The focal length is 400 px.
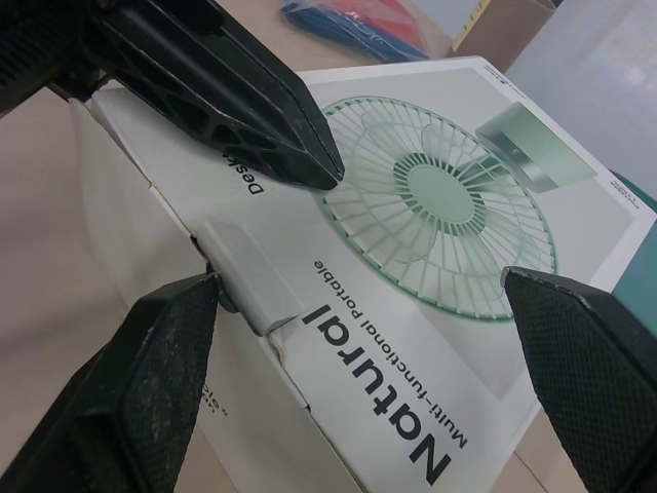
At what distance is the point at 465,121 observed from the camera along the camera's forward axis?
0.187 m

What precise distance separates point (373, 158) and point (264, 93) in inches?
2.08

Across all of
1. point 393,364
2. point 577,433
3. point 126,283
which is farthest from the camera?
point 126,283

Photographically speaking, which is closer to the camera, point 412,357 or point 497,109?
point 412,357

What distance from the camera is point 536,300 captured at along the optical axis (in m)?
0.088

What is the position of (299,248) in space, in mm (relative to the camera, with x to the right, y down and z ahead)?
(-9, 0, 112)

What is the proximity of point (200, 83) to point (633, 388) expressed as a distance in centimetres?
11.1

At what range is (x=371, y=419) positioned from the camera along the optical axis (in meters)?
0.092

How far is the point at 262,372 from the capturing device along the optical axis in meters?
0.097

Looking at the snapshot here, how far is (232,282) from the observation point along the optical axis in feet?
0.317

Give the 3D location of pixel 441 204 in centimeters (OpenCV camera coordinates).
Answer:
(4.1, -1.5, 14.6)

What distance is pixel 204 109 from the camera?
107mm

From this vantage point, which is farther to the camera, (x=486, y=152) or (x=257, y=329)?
(x=486, y=152)

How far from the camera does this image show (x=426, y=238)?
13.3cm

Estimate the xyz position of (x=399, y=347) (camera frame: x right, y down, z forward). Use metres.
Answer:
(0.018, 0.026, 0.106)

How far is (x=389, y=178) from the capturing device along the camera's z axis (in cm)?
14.4

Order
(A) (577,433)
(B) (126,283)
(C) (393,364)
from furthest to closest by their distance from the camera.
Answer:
1. (B) (126,283)
2. (C) (393,364)
3. (A) (577,433)

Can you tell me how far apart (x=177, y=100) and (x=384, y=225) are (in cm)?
7.1

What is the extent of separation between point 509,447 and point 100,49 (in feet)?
0.489

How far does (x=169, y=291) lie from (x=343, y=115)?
10.3 centimetres

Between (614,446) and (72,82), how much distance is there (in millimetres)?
150

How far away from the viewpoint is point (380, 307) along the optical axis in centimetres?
11.1

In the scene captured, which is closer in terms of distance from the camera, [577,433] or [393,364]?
[577,433]
